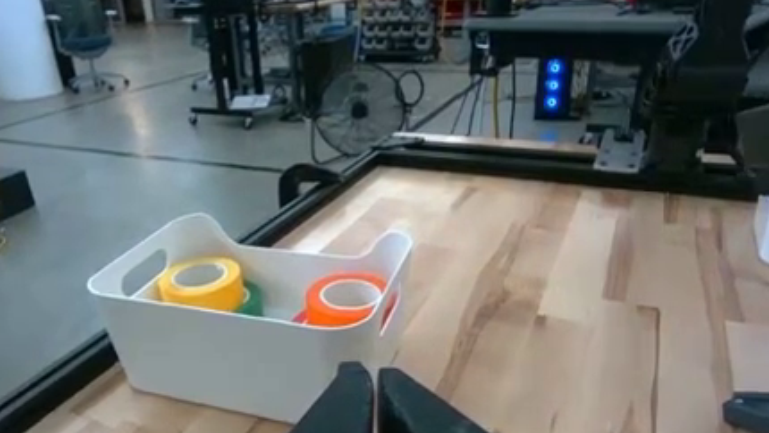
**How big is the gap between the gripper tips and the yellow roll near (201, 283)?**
It's 0.352 m.

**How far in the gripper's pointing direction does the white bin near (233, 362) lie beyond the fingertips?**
0.219 m or so.

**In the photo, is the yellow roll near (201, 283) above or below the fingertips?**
In the photo, the yellow roll near (201, 283) is above the fingertips.

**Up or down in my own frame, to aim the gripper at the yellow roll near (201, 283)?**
Go down.

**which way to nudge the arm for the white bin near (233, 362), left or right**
I'm going with left.

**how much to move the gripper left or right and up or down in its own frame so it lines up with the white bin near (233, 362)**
Go 0.063 m to the left and 0.106 m down.

